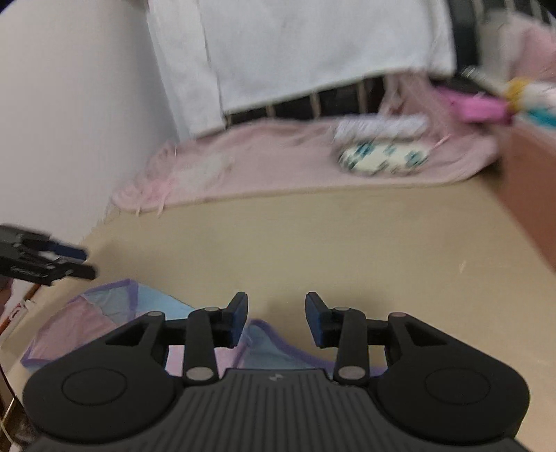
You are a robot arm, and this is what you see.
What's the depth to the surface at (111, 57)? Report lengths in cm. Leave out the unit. 51.9
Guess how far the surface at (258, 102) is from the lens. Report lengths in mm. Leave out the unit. 624
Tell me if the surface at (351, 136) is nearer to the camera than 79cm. yes
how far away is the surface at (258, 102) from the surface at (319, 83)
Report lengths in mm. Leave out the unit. 172
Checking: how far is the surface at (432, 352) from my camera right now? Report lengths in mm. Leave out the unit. 58
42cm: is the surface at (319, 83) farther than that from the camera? yes
